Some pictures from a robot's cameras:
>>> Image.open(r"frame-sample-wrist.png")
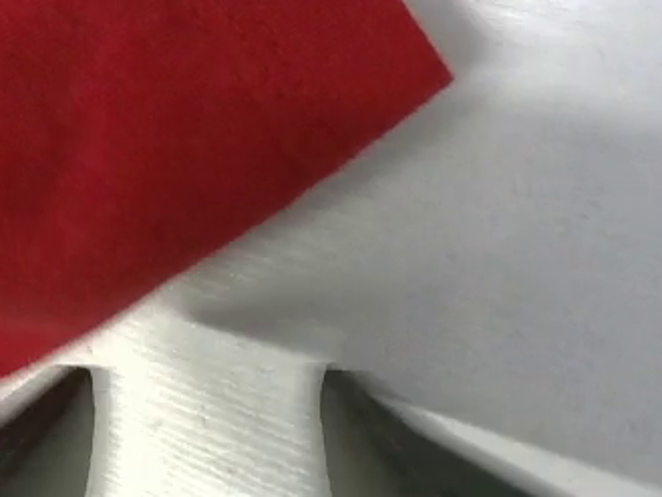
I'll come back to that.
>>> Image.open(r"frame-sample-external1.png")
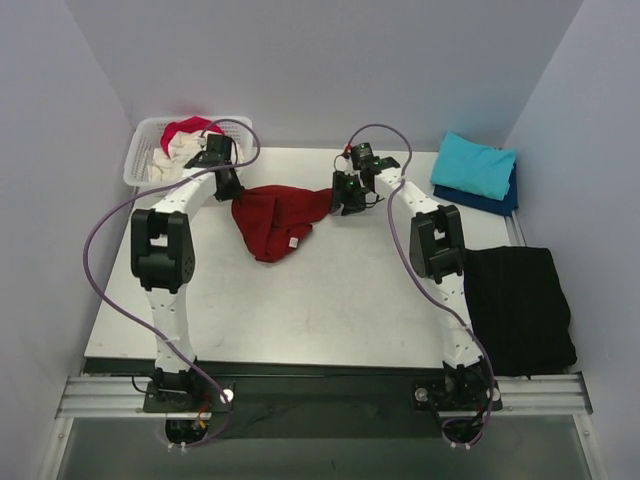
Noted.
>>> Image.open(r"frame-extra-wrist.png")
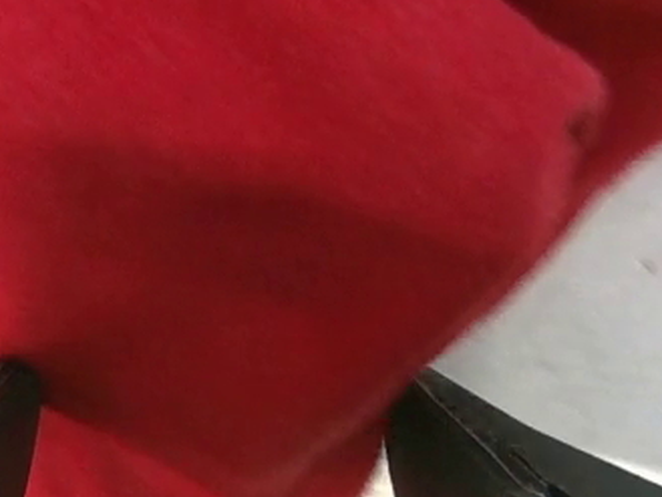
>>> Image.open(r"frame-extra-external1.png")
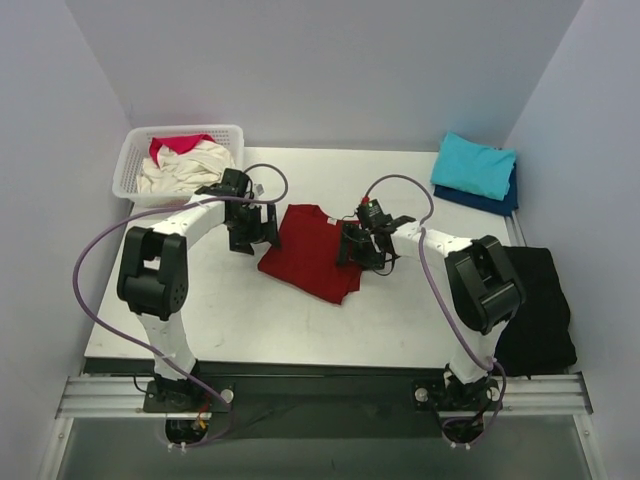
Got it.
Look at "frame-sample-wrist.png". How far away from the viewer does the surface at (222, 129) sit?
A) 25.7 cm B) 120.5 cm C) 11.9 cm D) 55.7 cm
C)

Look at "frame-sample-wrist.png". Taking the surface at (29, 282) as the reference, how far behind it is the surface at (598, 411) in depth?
2.5 cm

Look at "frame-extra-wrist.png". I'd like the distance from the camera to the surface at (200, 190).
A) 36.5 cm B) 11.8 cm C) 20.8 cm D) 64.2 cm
B)

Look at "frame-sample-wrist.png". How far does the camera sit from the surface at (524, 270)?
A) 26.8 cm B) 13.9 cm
B)

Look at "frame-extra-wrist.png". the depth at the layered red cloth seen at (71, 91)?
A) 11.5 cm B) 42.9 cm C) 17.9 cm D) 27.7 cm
A)

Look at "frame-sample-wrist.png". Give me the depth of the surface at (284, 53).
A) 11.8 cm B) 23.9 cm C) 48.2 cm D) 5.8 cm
A)

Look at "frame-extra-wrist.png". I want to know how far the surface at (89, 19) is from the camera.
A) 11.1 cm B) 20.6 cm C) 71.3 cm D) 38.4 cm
A)

